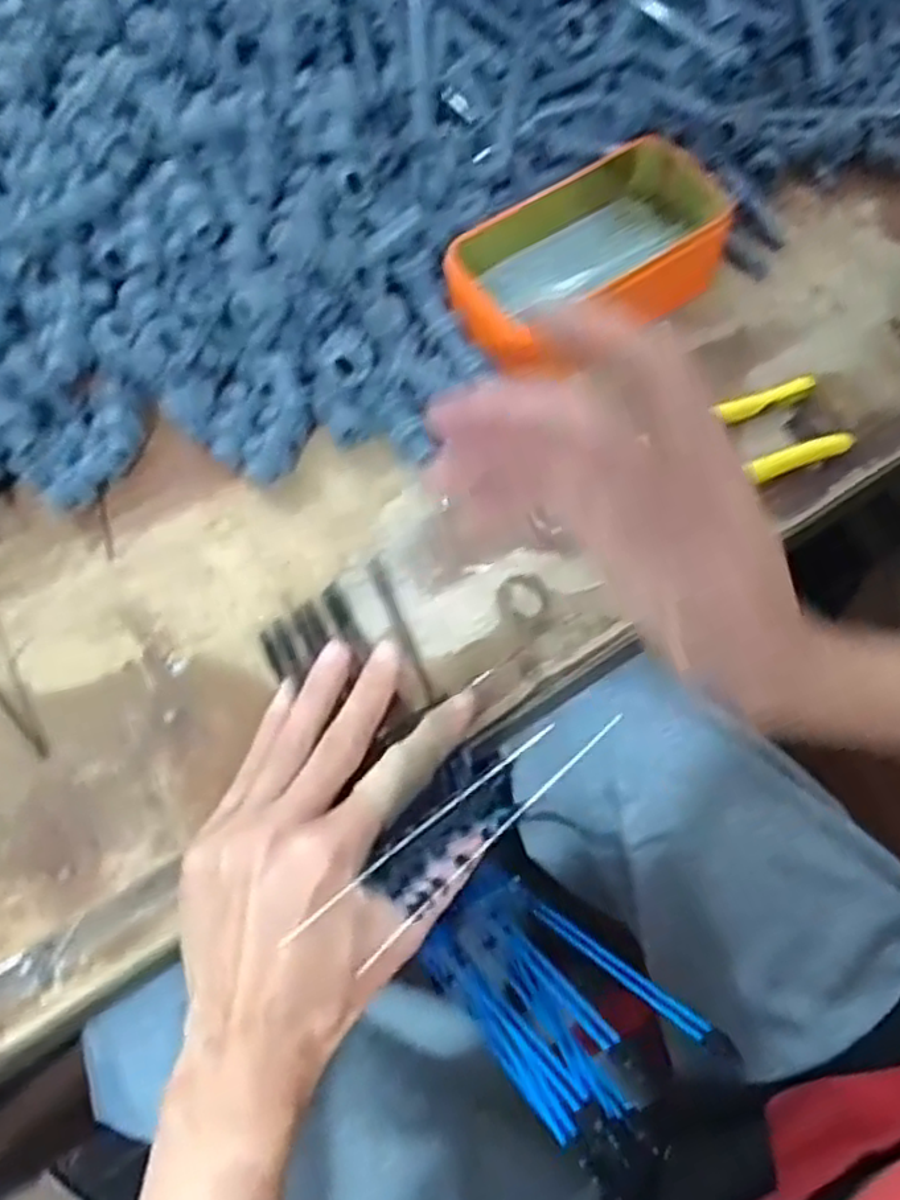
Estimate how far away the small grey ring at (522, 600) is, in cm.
40.0
